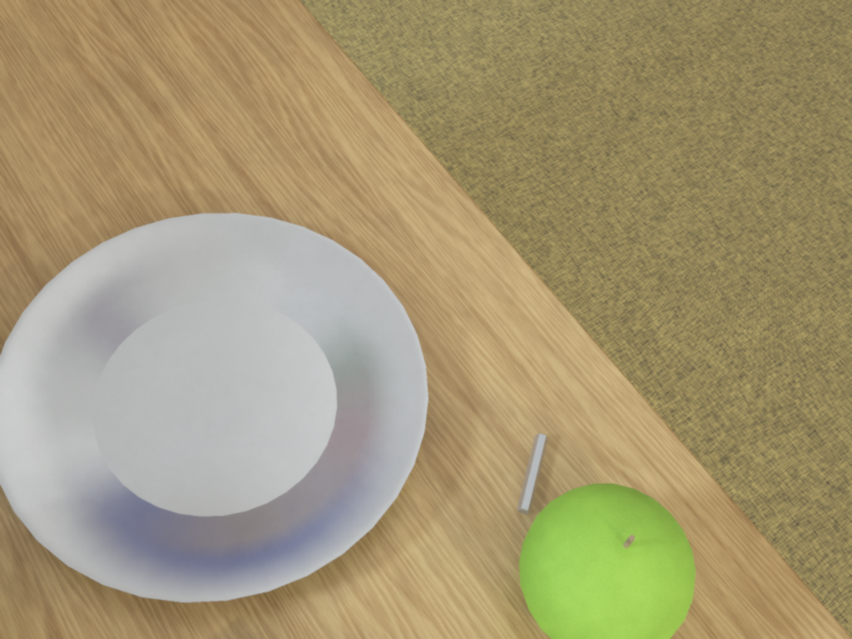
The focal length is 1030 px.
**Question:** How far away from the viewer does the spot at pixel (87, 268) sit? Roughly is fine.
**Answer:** 551 mm

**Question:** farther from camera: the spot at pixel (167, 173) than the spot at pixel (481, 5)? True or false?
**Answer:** False

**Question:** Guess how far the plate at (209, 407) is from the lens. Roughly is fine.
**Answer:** 532 mm

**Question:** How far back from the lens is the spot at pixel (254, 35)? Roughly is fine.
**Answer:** 674 mm

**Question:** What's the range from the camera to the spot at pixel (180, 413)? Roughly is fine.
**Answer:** 529 mm

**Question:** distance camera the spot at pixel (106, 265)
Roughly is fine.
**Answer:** 555 mm

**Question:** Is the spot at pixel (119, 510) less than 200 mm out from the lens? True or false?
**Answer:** False

